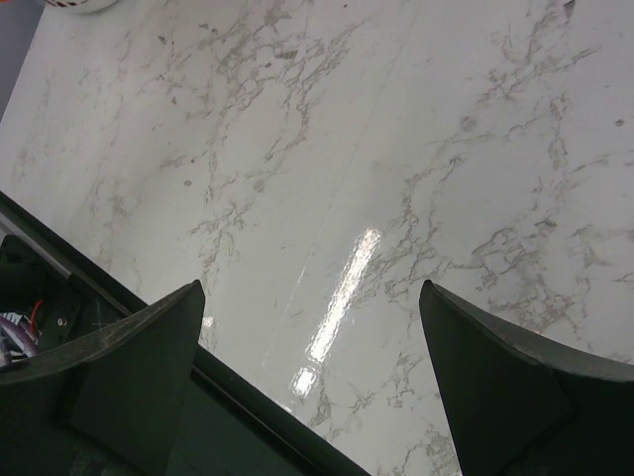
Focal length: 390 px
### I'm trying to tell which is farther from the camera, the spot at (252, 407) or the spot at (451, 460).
The spot at (252, 407)

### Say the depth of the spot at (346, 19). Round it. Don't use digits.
Fourteen inches

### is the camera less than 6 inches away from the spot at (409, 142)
Nope

